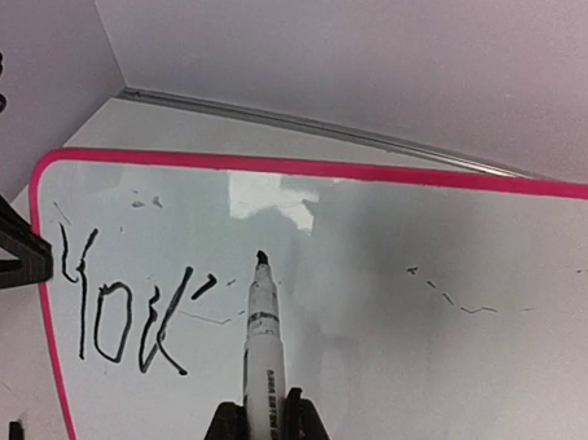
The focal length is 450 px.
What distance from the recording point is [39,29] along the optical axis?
54.9 cm

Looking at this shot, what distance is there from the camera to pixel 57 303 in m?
0.214

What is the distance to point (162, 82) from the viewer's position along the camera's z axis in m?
0.714

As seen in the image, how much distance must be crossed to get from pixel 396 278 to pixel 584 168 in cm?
45.7

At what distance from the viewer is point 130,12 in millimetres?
618

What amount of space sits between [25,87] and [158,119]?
216mm

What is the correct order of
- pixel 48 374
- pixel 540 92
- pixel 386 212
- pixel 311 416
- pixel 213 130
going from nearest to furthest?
1. pixel 311 416
2. pixel 386 212
3. pixel 48 374
4. pixel 540 92
5. pixel 213 130

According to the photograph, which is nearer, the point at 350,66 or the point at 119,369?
the point at 119,369

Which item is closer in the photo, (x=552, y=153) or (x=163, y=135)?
(x=552, y=153)

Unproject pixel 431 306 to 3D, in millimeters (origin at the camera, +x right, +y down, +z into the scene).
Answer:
(57, 36, 177)

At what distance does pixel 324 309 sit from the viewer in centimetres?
18.7

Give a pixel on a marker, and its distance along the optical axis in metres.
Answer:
(263,339), 0.106 metres

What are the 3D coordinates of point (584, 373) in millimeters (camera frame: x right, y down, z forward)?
(136, 72, 171)

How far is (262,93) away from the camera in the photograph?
0.643 metres

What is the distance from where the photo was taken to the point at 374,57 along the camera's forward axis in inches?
20.35

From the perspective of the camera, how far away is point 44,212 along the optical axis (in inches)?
7.98

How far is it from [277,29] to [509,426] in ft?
1.691

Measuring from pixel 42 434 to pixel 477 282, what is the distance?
409 mm
